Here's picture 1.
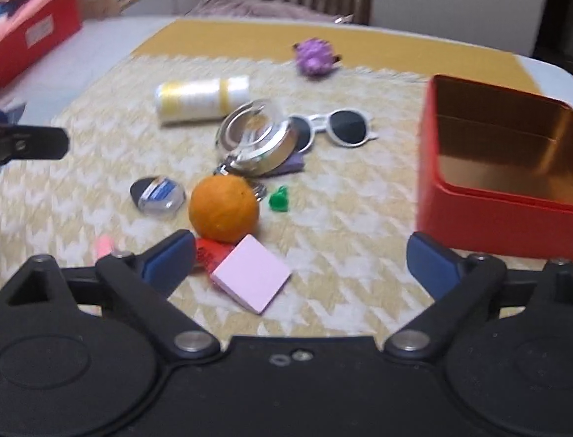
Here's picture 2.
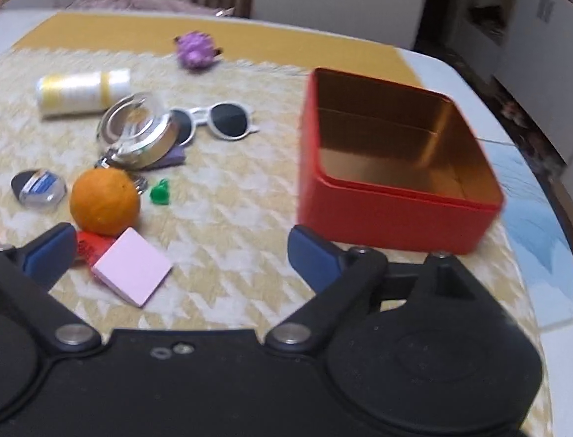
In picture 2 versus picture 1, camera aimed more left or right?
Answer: right
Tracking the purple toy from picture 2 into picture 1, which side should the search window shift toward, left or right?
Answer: right
